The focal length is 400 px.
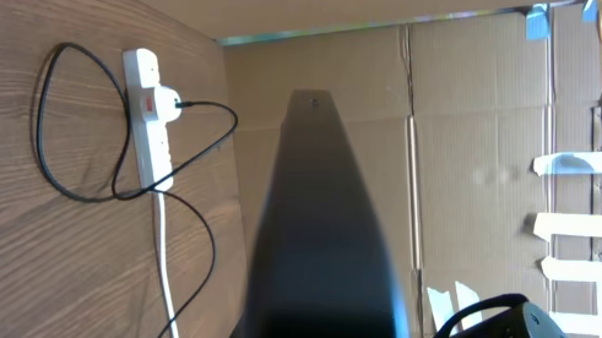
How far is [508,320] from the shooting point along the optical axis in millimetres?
222

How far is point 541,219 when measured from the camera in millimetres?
969

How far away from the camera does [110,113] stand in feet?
1.677

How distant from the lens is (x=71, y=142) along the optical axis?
1.429 feet

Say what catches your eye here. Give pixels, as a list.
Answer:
- phone [316,254]

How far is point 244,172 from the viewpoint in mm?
1025

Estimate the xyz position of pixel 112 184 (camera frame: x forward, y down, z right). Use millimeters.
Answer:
(502, 20, -242)

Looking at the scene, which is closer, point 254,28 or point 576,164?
point 254,28

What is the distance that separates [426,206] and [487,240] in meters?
0.172

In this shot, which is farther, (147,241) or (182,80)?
(182,80)

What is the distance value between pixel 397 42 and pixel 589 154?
1.679 ft

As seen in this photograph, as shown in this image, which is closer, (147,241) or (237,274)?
(147,241)

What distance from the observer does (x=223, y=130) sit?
93.9 cm

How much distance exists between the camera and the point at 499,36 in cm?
92.1

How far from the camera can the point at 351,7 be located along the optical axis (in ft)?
2.521

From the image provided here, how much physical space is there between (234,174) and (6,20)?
65.5 centimetres

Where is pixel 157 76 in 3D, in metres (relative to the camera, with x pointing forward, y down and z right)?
(0.574, -0.135, -0.210)

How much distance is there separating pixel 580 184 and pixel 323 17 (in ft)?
2.334
